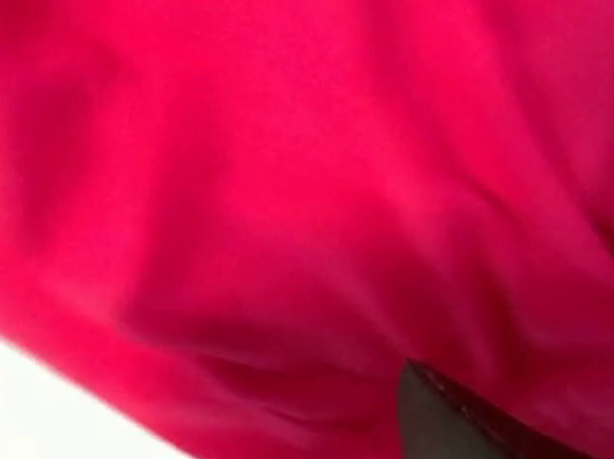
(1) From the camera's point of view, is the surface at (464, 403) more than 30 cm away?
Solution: No
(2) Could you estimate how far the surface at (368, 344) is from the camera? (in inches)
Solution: 7.5 in
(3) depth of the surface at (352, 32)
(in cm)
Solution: 17.0 cm
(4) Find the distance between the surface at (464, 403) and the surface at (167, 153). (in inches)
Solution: 4.4 in
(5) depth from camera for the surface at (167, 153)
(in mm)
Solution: 200 mm
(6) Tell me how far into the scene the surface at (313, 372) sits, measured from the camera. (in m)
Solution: 0.200 m
